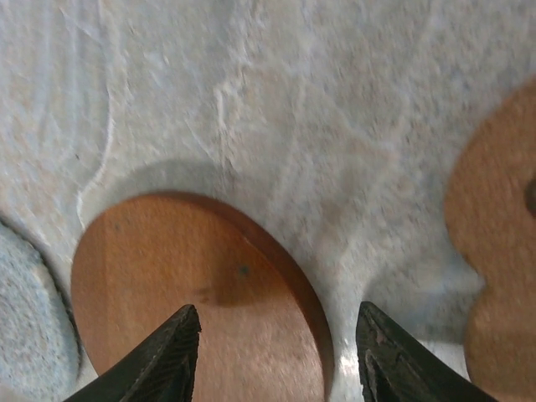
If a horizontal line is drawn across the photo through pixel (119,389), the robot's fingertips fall above it.
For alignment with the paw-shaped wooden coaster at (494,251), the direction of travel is right.
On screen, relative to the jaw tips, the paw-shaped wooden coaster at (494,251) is higher.
